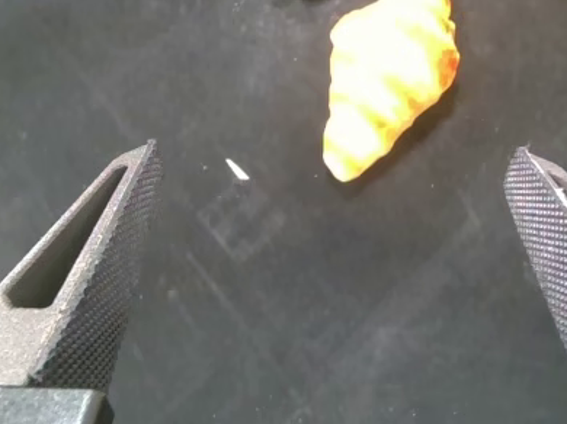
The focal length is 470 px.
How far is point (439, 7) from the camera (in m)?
0.31
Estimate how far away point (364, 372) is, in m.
0.28
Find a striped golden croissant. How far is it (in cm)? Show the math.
Location: (394, 54)
Edges: (335, 26), (422, 110)
Size in the image = sqrt((422 - 335)^2 + (110 - 26)^2) = 121 px
Actual size: about 8.0 cm
Depth = focal length * actual size / size in the image = 470 * 8.0 / 121 = 31.1 cm
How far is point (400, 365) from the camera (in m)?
0.28
